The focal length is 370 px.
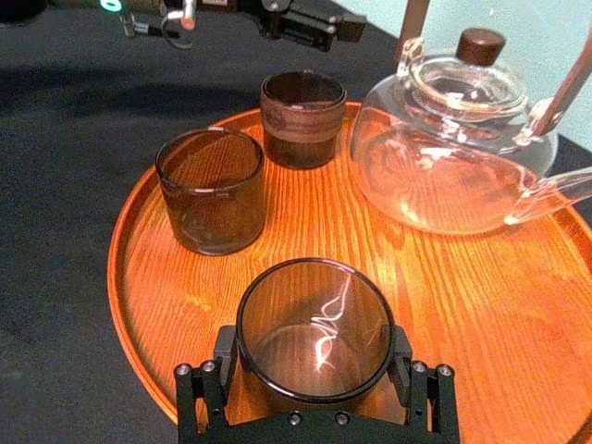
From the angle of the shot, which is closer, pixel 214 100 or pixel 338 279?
pixel 338 279

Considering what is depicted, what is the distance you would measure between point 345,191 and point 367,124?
0.195ft

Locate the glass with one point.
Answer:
(314, 333)

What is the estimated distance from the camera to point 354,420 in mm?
122

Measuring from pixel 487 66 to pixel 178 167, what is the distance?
0.211 m

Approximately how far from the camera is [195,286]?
0.228 m

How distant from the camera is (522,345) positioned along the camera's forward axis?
0.209m

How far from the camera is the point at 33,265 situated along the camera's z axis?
0.785ft

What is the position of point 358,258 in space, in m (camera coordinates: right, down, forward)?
(0.041, 0.021, 0.250)

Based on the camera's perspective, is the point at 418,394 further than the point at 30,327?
No

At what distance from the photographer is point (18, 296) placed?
8.76 inches

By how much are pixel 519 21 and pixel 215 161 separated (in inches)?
14.89

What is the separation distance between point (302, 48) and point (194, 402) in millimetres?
509

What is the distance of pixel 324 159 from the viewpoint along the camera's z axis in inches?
12.52

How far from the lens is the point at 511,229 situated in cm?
27.4

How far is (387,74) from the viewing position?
47.5cm

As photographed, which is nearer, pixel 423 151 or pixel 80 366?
pixel 80 366

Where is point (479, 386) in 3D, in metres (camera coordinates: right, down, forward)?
(0.096, 0.084, 0.192)
